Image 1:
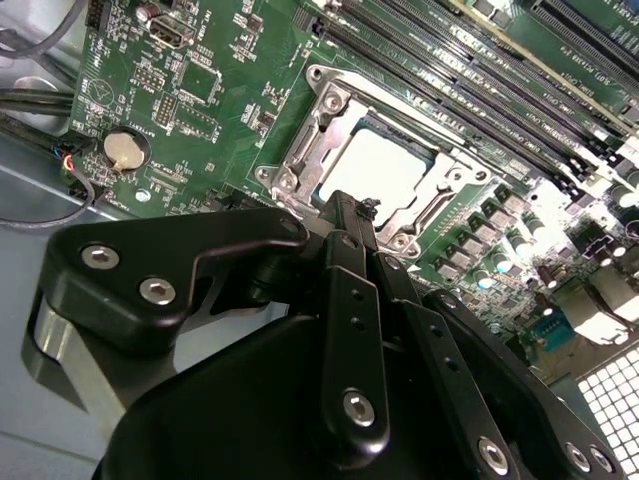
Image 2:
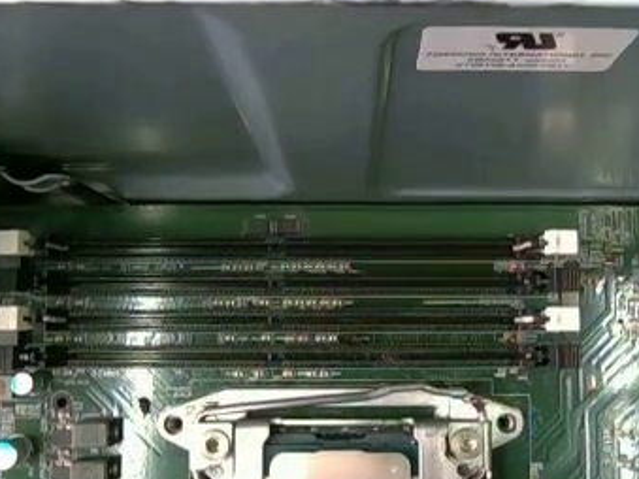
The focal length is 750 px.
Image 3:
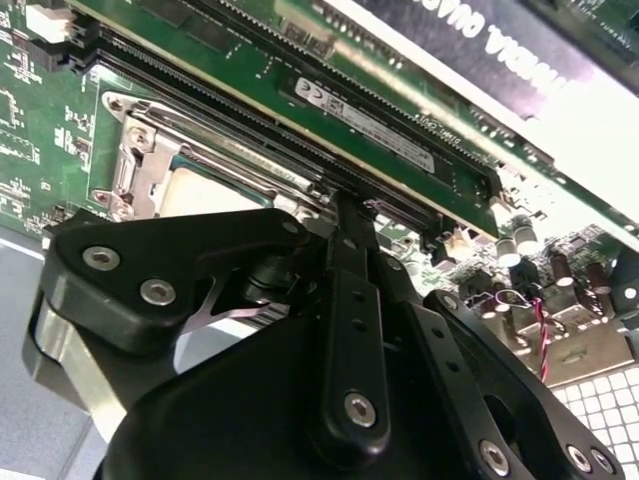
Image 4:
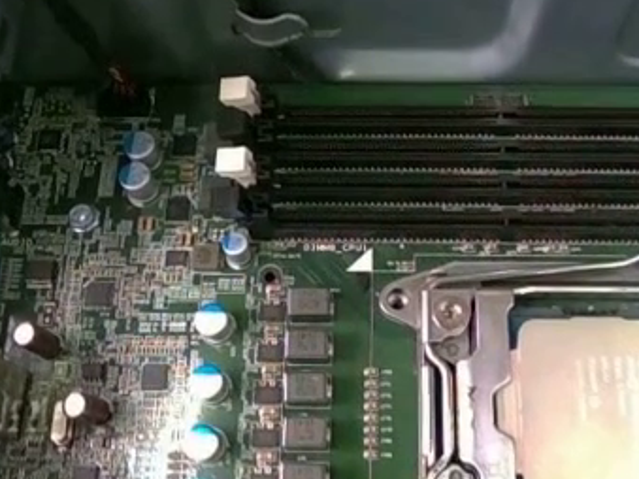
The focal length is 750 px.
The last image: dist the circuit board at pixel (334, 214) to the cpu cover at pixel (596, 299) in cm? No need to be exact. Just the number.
7

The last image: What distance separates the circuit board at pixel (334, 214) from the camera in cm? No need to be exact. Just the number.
19

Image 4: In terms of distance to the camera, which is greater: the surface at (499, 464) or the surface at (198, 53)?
surface at (198, 53)

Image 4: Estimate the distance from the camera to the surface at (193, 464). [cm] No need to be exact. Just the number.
17

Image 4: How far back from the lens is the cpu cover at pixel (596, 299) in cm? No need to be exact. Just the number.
18

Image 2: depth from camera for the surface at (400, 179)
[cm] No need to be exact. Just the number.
19

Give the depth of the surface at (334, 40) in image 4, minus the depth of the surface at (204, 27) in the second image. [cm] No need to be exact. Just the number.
10

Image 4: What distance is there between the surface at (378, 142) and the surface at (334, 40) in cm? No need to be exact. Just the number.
3

